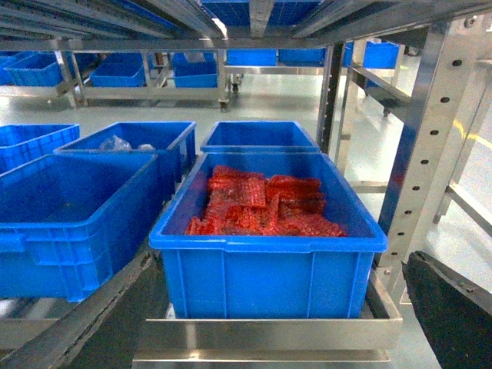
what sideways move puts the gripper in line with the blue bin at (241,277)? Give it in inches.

Left 1.1 inches

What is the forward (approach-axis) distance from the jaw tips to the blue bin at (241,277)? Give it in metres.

Around 0.263 metres

